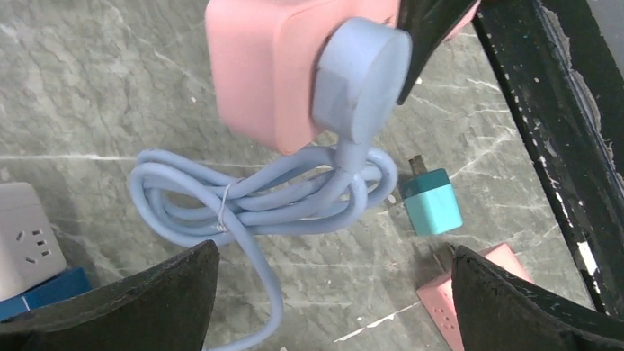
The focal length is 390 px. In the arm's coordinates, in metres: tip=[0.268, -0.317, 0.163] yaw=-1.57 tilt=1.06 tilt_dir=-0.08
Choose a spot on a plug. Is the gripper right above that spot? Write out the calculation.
Plug: at (17, 257)
Where the gripper would land: (313, 261)
Gap right in the image ≈ -0.158 m
Gap up in the image ≈ -0.004 m
Image right, in the arm's axes = (cos(yaw), sin(yaw)) = (cos(-1.57), sin(-1.57)) = (0.001, -1.000)
Image up, in the arm's axes = (-sin(yaw), cos(yaw)) = (1.000, 0.001)
Move = gap right · image right + gap up · image up = -0.158 · (0.001, -1.000) + (-0.004) · (1.000, 0.001) = (-0.004, 0.158) m
New position = tip + move = (0.268, -0.317) + (-0.004, 0.158) = (0.264, -0.159) m
Length of the move = √((-0.004)² + 0.158²) = 0.158 m
Lined up (within 0.02 m)? 0.158 ≥ 0.02, so no
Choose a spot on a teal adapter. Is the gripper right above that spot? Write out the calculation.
Teal adapter: at (427, 194)
Where the gripper would land: (313, 261)
Gap right in the image ≈ 0.077 m
Gap up in the image ≈ 0.047 m
Image right, in the arm's axes = (cos(yaw), sin(yaw)) = (cos(-1.57), sin(-1.57)) = (0.001, -1.000)
Image up, in the arm's axes = (-sin(yaw), cos(yaw)) = (1.000, 0.001)
Move = gap right · image right + gap up · image up = 0.077 · (0.001, -1.000) + 0.047 · (1.000, 0.001) = (0.047, -0.077) m
New position = tip + move = (0.268, -0.317) + (0.047, -0.077) = (0.315, -0.394) m
Length of the move = √(0.047² + (-0.077)²) = 0.090 m
Lined up (within 0.02 m)? 0.090 ≥ 0.02, so no
